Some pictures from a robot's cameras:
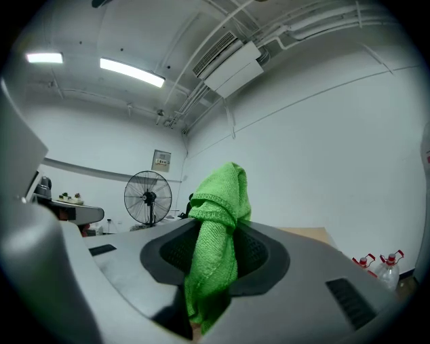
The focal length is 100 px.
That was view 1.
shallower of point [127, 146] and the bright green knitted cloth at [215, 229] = bright green knitted cloth at [215, 229]
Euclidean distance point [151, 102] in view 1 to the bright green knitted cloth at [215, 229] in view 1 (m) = 2.90
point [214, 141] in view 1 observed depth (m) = 1.97
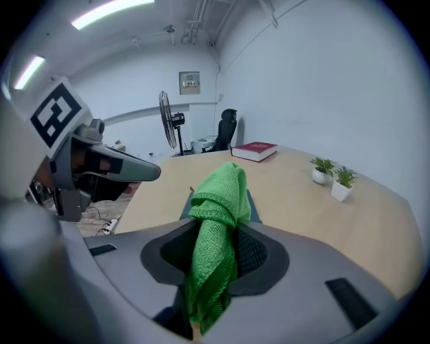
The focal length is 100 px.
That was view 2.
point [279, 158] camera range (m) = 0.49
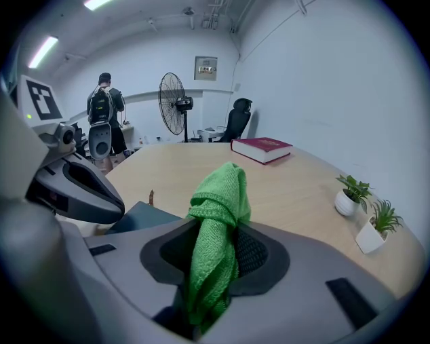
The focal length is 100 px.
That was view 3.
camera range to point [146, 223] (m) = 0.11
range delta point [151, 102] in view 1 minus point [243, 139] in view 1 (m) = 0.45
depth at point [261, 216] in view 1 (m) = 1.10
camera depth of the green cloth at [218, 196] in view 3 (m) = 0.08
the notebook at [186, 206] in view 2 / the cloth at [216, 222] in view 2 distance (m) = 0.15
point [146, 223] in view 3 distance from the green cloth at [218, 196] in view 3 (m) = 0.11
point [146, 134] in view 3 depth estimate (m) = 2.16
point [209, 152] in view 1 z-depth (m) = 2.07
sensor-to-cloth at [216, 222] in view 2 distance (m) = 0.07
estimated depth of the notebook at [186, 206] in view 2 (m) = 0.21
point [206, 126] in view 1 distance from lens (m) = 2.30
